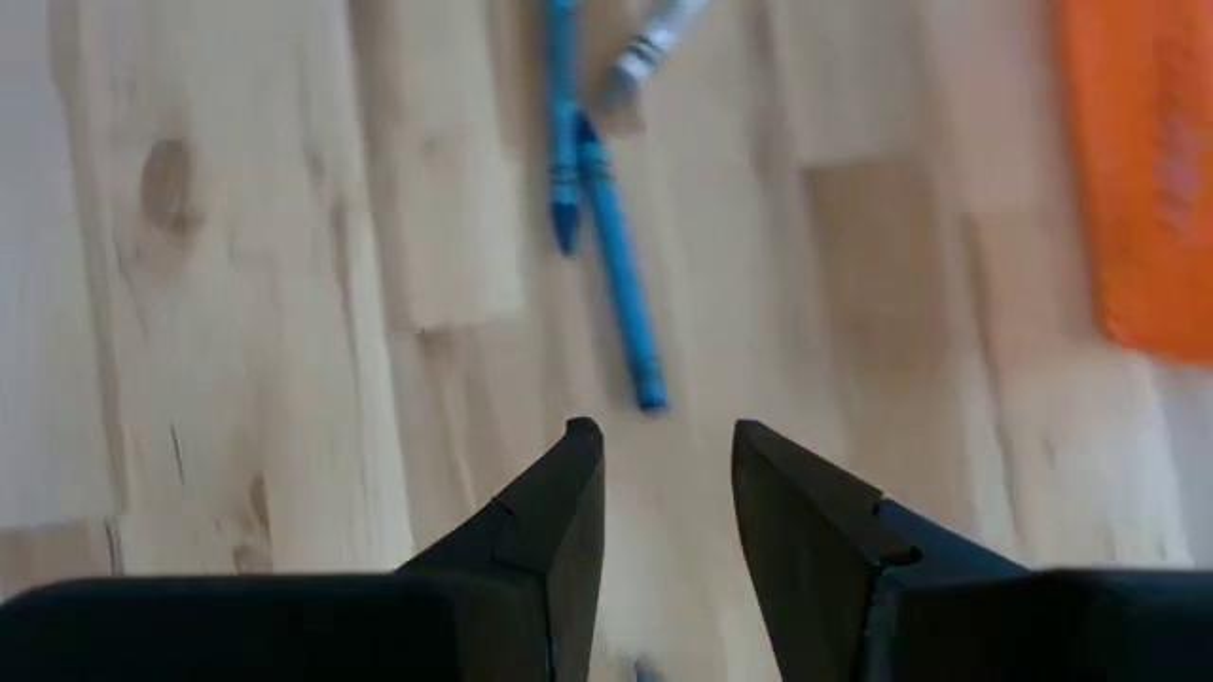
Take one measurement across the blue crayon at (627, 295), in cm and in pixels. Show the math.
Physical size ≈ 9.2 cm
Opposite edges: (582, 113), (656, 409)
Apparent size = √((656 − 582)² + (409 − 113)²) = 305 px
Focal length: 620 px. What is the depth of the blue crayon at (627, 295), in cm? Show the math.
Distance from the camera = focal length × physical size / apparent size = 620 × 9.2 / 305 = 18.7 cm
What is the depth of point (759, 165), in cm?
18.5
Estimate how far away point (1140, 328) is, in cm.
15.9
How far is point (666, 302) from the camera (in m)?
0.185
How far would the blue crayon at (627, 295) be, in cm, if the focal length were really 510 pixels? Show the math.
Distance from the camera = focal length × physical size / apparent size = 510 × 9.2 / 305 = 15.4 cm
